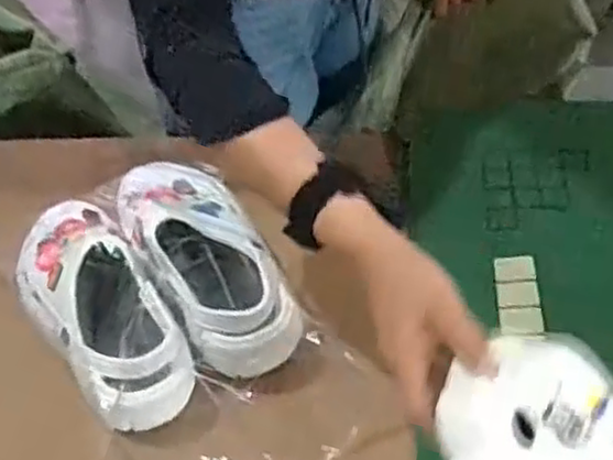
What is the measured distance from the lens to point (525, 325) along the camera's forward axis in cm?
72.7

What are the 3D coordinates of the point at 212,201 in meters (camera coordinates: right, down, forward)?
(-0.089, -0.027, 0.752)

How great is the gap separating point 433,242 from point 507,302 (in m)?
0.130

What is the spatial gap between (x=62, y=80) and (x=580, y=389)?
83.0 cm

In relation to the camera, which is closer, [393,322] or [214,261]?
[393,322]

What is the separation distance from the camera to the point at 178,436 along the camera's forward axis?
2.295 feet

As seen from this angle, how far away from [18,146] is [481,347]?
67.1 cm

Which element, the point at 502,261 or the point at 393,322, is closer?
the point at 393,322

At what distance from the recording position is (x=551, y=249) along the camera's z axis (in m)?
0.800

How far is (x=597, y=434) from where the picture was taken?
17.59 inches

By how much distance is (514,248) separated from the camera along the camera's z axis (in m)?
0.808

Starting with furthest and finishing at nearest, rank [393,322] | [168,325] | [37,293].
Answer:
[37,293]
[168,325]
[393,322]

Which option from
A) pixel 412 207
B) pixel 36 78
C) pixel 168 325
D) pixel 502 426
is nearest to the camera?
pixel 502 426

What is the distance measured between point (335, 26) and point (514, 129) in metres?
0.254

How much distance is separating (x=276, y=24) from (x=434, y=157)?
0.789ft

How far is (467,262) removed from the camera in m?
0.815

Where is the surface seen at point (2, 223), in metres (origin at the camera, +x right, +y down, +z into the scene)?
(-0.349, -0.007, 0.912)

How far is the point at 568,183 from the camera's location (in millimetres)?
845

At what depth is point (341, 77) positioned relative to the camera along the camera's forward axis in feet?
3.345

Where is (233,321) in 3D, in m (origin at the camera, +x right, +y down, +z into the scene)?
(-0.063, 0.080, 0.683)

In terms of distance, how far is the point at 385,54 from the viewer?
102.3 centimetres

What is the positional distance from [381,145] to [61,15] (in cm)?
180.6

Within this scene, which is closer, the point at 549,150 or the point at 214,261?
the point at 214,261
